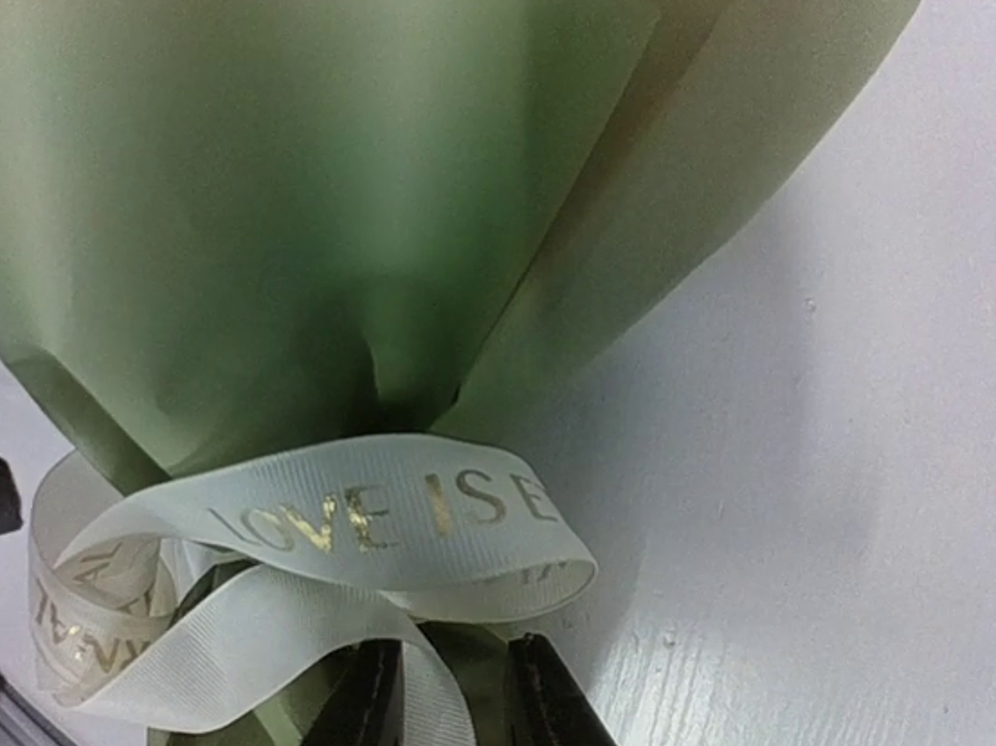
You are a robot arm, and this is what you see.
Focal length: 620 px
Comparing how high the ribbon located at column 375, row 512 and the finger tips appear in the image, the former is higher.
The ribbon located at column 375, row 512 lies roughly 36 mm from the fingertips.
